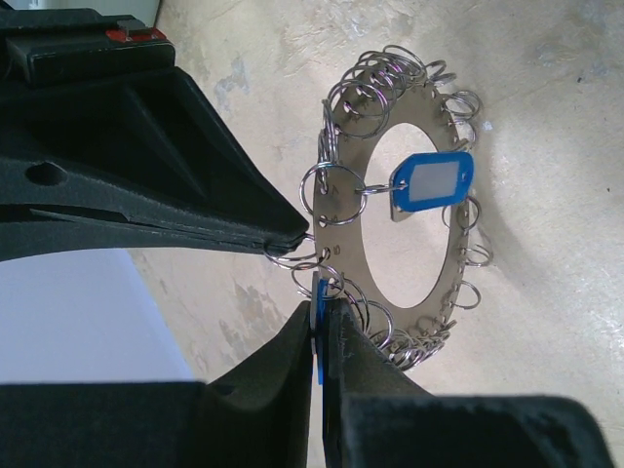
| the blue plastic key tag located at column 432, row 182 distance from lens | 6.6 inches. |
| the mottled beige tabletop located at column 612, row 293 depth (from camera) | 8.0 inches. |
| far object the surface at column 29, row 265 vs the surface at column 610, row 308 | The surface at column 29, row 265. |
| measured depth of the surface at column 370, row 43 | 10.5 inches. |
